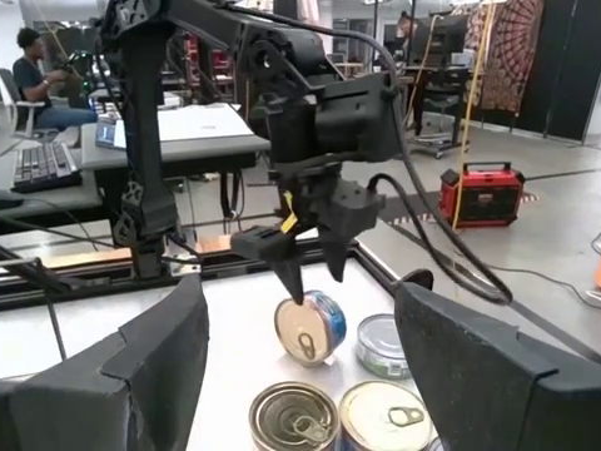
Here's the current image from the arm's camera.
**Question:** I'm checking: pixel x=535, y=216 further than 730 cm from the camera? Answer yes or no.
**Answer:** No

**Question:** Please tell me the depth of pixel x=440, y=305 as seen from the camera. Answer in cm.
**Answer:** About 9.0 cm

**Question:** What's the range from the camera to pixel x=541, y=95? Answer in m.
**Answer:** About 4.740 m

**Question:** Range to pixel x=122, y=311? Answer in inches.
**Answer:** About 23.5 in

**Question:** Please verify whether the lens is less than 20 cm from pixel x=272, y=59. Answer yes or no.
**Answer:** No

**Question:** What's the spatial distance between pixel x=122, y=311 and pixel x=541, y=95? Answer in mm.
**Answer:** About 5323 mm

